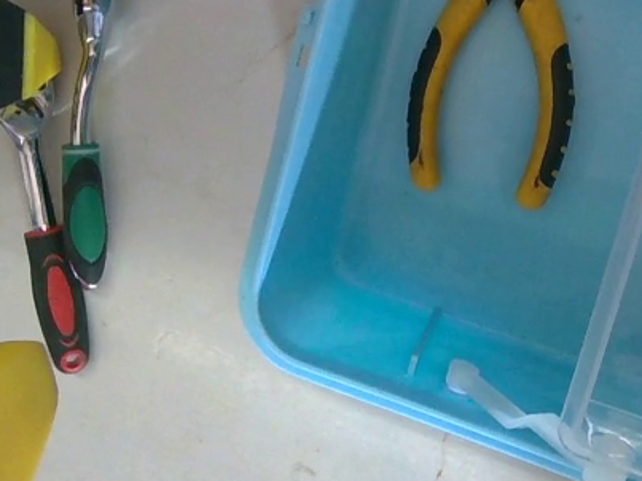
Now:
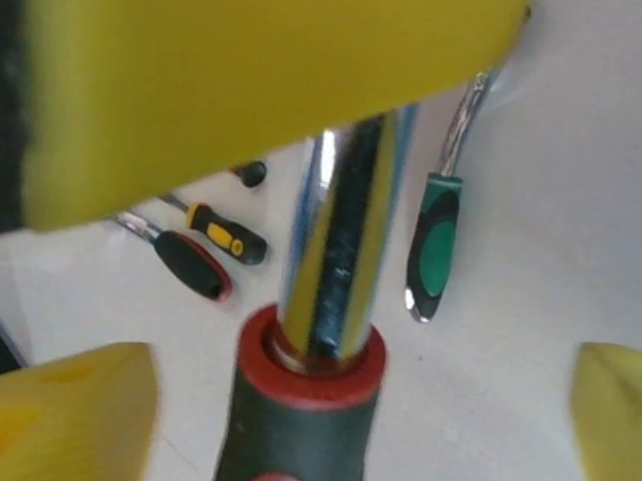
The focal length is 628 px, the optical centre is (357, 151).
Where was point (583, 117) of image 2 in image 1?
[193, 62]
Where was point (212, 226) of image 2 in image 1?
out of view
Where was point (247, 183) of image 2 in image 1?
out of view
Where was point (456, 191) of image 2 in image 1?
[92, 157]
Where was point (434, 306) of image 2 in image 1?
[98, 270]
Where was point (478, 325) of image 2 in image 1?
[145, 277]
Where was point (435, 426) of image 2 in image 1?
[128, 381]
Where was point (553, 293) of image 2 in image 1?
[200, 229]
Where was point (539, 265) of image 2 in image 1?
[183, 207]
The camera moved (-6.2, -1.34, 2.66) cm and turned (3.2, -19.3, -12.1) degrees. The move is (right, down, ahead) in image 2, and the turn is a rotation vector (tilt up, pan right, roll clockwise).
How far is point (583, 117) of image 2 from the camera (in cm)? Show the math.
Match in image 1: (193, 62)
Lens distortion: small
Corrected for the turn = (193, 62) rotated by (-3.2, 19.3, 12.1) degrees = (425, 90)
Parallax in x = 425 - 583 = -158 px
Pixels from centre = 425 - 357 = 68 px
Depth = (focal length * move right - pixels from centre * move ahead) / parallax = (628 * (-6.2) - 68 * 2.66) / (-158) = (-3893.6 - 180.88) / (-158) = -4074.48 / (-158) = 25.8 cm
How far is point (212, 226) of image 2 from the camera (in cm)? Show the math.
Match in image 1: out of view, so can't triangulate
Depth ≈ 34.9 cm
